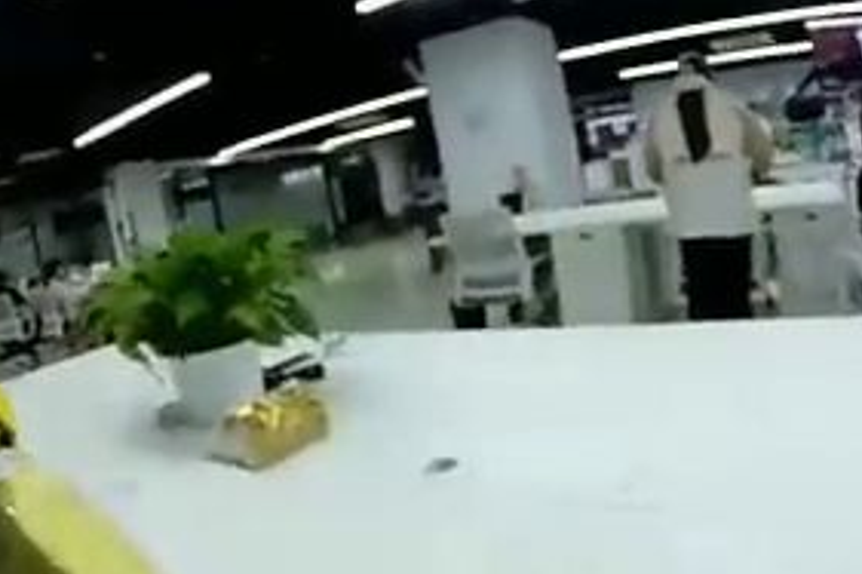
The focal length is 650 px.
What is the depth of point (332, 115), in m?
5.823
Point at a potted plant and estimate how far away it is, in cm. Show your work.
Location: (216, 296)
Edge pixels: (163, 358), (278, 231)
Size in the image = √((278 - 163)² + (358 - 231)²) = 171 px
Real size ≈ 26.9 cm
Depth = focal length × real size / size in the image = 650 × 26.9 / 171 = 102.3 cm
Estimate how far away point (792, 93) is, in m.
4.963
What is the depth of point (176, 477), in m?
0.842
